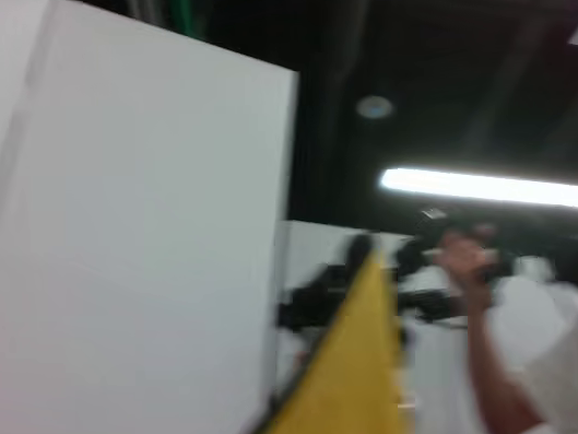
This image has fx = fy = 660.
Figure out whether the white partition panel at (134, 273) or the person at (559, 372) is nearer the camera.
The white partition panel, by the look of it.
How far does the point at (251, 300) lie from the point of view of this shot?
Somewhere near 35.3 inches.
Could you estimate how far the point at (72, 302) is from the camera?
Its depth is about 32.9 inches.
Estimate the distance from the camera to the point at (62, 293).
I'd say 33.0 inches.
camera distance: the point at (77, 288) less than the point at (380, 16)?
Yes
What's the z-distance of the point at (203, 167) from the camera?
The depth is 37.1 inches.
